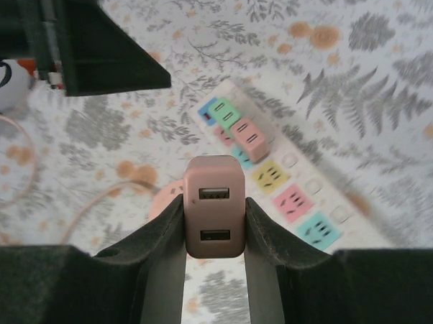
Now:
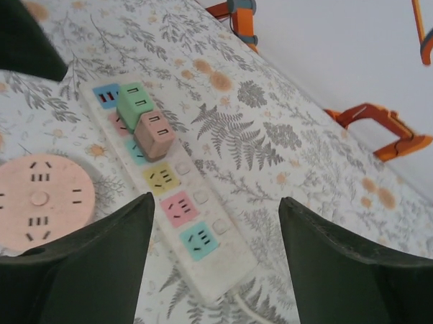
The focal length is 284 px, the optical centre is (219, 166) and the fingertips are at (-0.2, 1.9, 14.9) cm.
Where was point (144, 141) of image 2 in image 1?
[243, 148]
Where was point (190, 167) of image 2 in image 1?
[297, 156]
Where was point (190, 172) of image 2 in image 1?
[298, 162]
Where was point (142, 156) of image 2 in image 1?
[248, 160]
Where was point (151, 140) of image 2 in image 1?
[245, 149]
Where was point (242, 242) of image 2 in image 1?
[370, 228]
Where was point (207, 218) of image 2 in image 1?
[323, 207]
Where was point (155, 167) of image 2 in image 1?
[262, 167]
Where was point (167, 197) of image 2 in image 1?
[279, 194]
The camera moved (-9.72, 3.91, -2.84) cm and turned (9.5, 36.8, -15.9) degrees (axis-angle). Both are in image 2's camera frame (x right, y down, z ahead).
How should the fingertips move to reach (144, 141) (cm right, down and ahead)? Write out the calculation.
In image 1: (243, 148)
Lens distortion: small
Without the rotation = (243, 148) rotated by (-9.5, -36.8, 15.9) degrees = (41, 177)
Parallax in x = 41 − 144 = -103 px
Pixels from centre = 41 − 219 = -178 px
Depth = (focal length × move right − pixels from centre × move ahead) ÷ parallax = (284 × (-9.72) − (-178) × (-2.84)) ÷ (-103) = (-2760.48 − 505.52) ÷ (-103) = -3266 ÷ (-103) = 31.7 cm
Right of the camera = (x − centre x) × depth ÷ focal length = (144 − 219) × 31.7 ÷ 284 = -8.4 cm
Down from the camera = (y − centre y) × depth ÷ focal length = (141 − 166) × 31.7 ÷ 284 = -2.8 cm
From the fingertips = (right, down, depth) − fingertips = (-8.4, -2.8, 31.7) − (-0.2, 1.9, 14.9) = (-8.2, -4.7, 16.8) cm
Would closing now pinch that exact spot? no
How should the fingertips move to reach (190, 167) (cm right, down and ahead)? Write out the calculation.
In image 1: (297, 156)
Lens distortion: small
Without the rotation = (297, 156) rotated by (-9.5, -36.8, 15.9) degrees = (102, 201)
Parallax in x = 102 − 190 = -88 px
Pixels from centre = 102 − 219 = -117 px
Depth = (focal length × move right − pixels from centre × move ahead) ÷ parallax = (284 × (-9.72) − (-117) × (-2.84)) ÷ (-88) = (-2760.48 − 332.28) ÷ (-88) = -3092.76 ÷ (-88) = 35.1 cm
Right of the camera = (x − centre x) × depth ÷ focal length = (190 − 219) × 35.1 ÷ 284 = -3.6 cm
Down from the camera = (y − centre y) × depth ÷ focal length = (167 − 166) × 35.1 ÷ 284 = 0.1 cm
From the fingertips = (right, down, depth) − fingertips = (-3.6, 0.1, 35.1) − (-0.2, 1.9, 14.9) = (-3.4, -1.8, 20.2) cm
Would closing now pinch that exact spot? no
